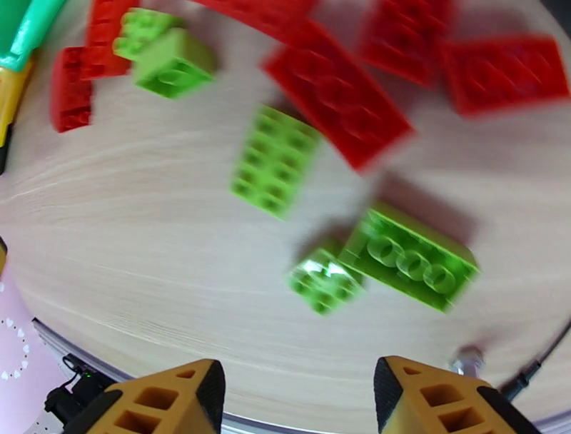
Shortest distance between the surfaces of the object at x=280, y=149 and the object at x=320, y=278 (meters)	0.024
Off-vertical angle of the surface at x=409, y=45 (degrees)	85
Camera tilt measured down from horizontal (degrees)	61
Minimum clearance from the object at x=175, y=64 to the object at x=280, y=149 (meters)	0.032
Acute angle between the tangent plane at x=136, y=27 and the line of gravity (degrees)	88
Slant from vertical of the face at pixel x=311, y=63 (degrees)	83
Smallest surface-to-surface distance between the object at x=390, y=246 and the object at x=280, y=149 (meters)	0.031
